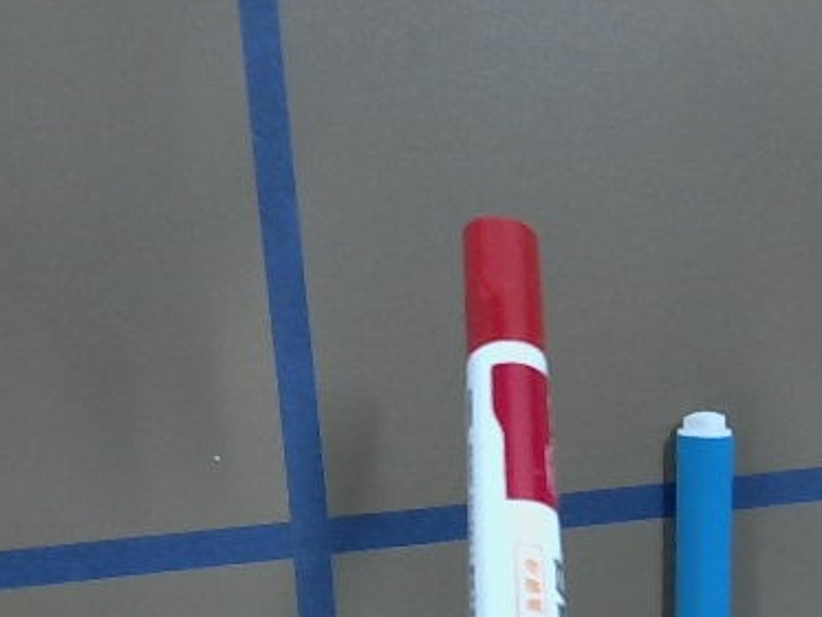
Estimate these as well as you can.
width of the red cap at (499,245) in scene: 0.5 inches.
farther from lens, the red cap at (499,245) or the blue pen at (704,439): The blue pen.
